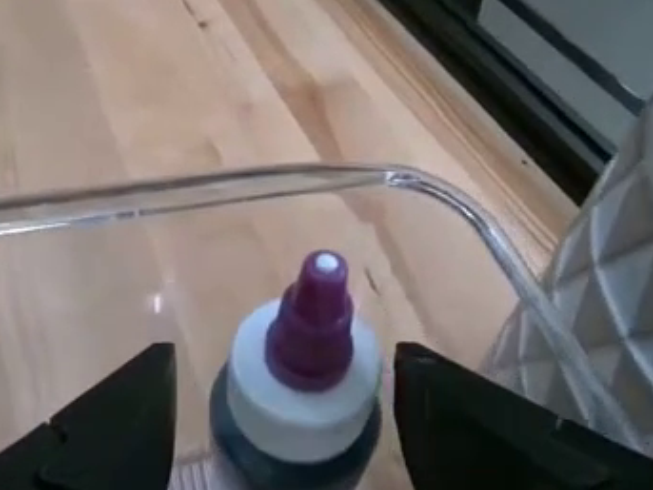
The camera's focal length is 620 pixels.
upright purple-tipped bottle (x, y): (296, 422)
pixel (476, 227) to pixel (126, 75) straight line: 193 millimetres
